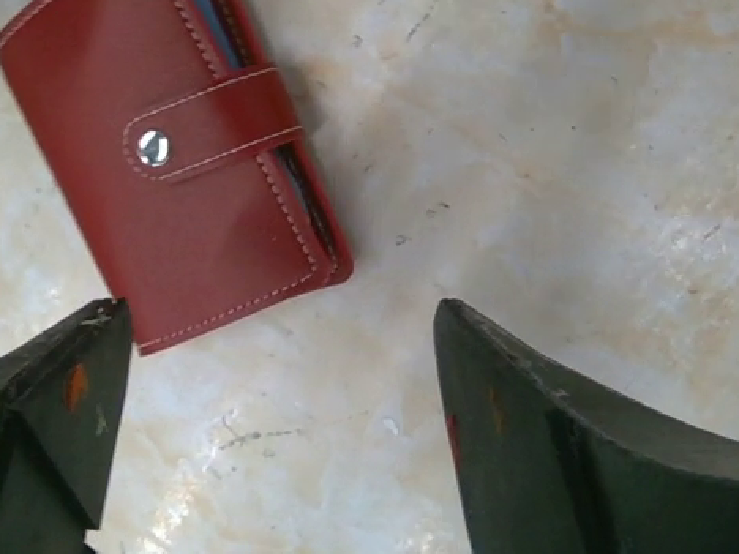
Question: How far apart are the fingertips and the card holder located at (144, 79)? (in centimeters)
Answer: 7.4

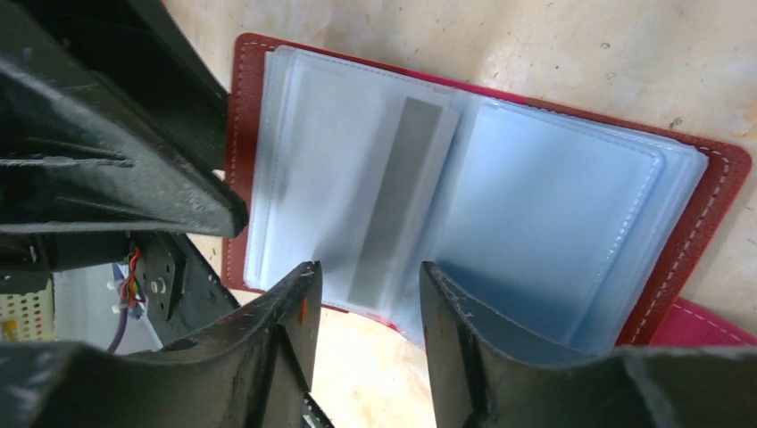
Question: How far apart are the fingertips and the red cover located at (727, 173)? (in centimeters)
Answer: 11.0

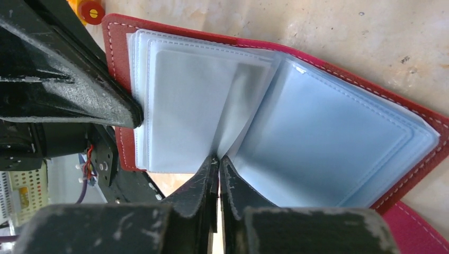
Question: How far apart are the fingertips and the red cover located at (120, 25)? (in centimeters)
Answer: 9.2

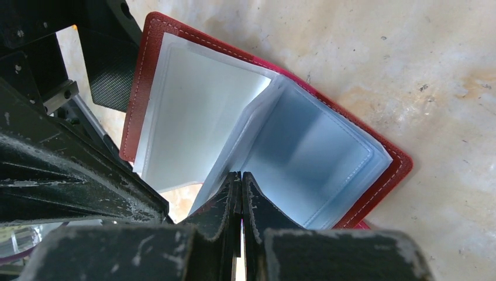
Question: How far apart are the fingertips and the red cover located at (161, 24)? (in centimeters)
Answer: 9.2

